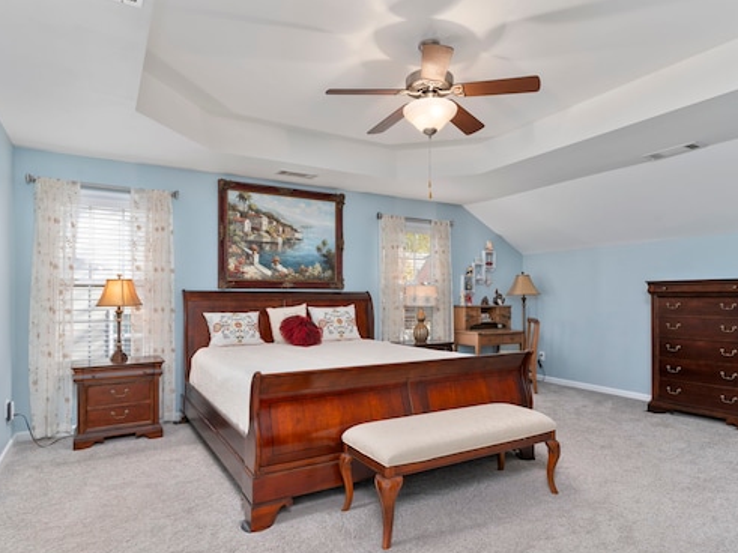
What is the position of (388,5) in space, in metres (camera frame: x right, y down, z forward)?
(0.11, -1.45, 2.56)

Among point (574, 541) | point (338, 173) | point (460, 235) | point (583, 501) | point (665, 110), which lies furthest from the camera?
point (460, 235)

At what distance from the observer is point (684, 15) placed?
264 cm

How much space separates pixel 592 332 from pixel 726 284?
75.8 inches

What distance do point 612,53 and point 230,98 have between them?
2.78 m

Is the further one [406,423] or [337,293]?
[337,293]

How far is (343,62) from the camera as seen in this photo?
126 inches

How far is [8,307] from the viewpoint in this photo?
148 inches

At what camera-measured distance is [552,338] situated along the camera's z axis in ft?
21.8

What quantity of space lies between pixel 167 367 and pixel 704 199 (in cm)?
545

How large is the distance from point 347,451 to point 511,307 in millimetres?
4937

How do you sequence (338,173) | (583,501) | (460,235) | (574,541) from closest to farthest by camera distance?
(574,541) → (583,501) → (338,173) → (460,235)

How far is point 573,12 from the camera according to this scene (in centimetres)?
261

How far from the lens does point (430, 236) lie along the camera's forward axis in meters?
6.27

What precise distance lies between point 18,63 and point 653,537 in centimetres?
421

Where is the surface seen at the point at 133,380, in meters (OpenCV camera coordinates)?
(-2.00, 0.89, 4.00)

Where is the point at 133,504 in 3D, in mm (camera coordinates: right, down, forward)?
(-1393, 1348, 2755)

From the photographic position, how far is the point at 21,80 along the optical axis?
2893mm

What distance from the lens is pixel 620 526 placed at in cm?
240

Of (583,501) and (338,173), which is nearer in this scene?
(583,501)

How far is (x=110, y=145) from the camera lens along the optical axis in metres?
4.09

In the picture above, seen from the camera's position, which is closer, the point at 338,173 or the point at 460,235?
the point at 338,173

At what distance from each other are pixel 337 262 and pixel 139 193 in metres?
2.18
